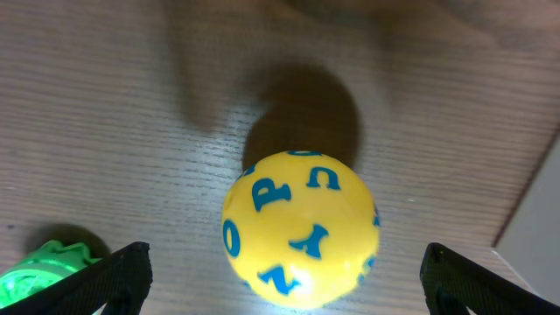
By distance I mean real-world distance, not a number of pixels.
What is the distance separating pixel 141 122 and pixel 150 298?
0.12 meters

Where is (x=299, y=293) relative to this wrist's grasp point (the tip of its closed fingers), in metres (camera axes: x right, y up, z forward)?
(0.007, -0.012, 0.001)

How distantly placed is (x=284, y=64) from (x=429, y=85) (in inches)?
2.71

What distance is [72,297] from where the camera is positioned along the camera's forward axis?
6.4 centimetres

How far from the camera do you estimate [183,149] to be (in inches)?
5.68

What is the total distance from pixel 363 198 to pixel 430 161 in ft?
0.22

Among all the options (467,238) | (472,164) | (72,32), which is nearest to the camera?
(72,32)

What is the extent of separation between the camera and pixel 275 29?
12.3 cm

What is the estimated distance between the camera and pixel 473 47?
0.416 feet

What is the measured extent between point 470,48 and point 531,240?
0.13 meters

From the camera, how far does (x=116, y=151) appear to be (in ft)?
0.47

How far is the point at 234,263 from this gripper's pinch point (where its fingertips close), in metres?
0.02

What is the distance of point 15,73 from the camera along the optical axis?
5.02 inches

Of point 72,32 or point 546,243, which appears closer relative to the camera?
point 72,32

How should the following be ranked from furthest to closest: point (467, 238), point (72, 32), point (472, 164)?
point (467, 238), point (472, 164), point (72, 32)

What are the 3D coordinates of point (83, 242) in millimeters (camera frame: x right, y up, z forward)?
(-118, -50, 166)

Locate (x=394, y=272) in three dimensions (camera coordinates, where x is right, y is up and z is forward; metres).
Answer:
(0.071, -0.073, 0.181)

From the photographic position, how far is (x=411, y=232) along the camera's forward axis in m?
0.17

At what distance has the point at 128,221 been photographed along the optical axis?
6.34 inches

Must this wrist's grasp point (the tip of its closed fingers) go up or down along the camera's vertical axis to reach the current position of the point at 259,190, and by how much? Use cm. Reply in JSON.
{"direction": "up", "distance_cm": 2.2}

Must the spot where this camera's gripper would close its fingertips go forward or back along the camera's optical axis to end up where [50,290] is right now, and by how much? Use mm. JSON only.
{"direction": "back", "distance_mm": 32}

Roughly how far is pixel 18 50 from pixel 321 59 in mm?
134

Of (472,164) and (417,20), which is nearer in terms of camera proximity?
(417,20)

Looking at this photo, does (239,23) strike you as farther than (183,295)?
No

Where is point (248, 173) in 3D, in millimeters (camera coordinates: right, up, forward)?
(-13, -6, 111)

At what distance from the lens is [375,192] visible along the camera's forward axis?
156 mm

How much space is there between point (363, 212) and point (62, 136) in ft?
0.48
